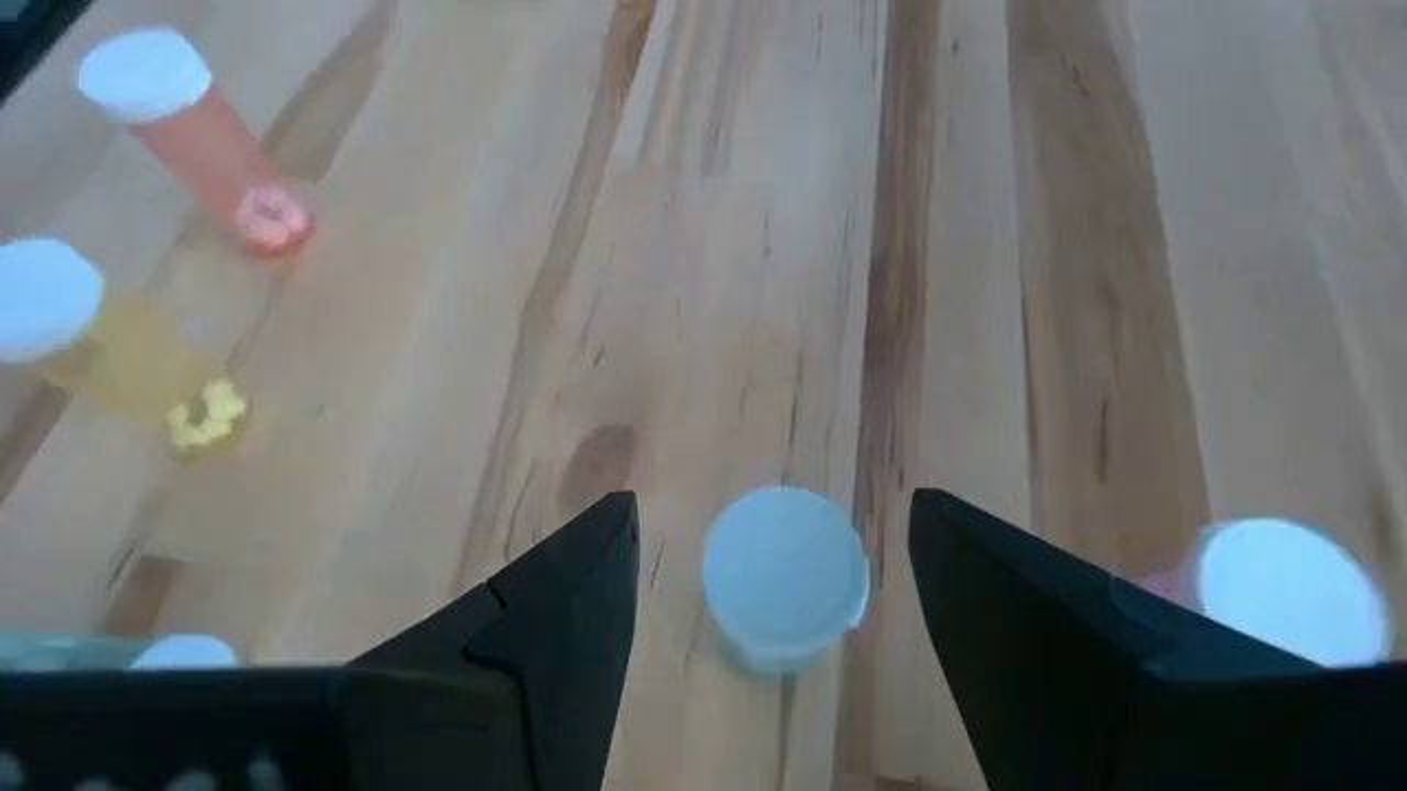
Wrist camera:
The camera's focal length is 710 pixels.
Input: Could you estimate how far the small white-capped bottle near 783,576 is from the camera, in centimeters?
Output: 11.3 cm
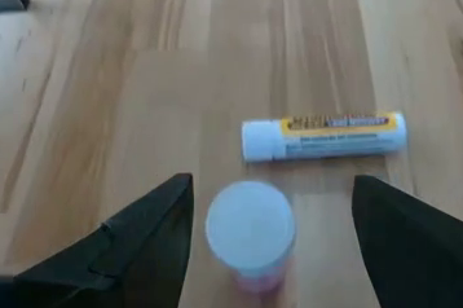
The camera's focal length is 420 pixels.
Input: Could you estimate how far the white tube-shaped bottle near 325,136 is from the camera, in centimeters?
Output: 18.8 cm
